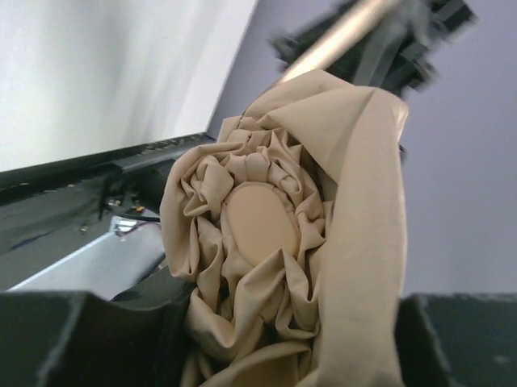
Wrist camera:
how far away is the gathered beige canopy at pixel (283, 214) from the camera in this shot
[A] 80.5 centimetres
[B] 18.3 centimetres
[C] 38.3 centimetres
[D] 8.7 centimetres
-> [D]
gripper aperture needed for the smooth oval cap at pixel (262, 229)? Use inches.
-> 0.6 inches.
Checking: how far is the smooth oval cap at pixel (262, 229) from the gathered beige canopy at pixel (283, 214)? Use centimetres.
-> 0.7 centimetres.
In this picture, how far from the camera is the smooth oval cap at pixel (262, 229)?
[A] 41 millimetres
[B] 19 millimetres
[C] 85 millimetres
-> [C]
